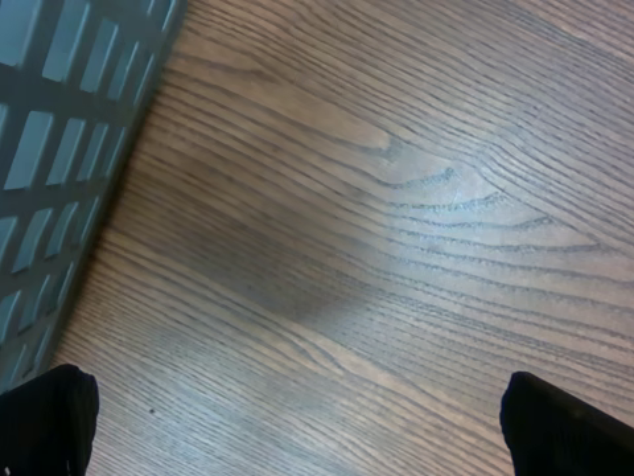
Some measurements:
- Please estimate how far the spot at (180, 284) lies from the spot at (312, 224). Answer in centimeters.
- 8.9 cm
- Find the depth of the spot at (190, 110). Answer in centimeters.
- 24.4 cm
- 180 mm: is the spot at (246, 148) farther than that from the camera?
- yes
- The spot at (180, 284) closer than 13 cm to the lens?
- no
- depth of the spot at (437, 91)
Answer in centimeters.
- 24.1 cm
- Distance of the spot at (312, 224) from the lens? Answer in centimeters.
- 25.2 cm
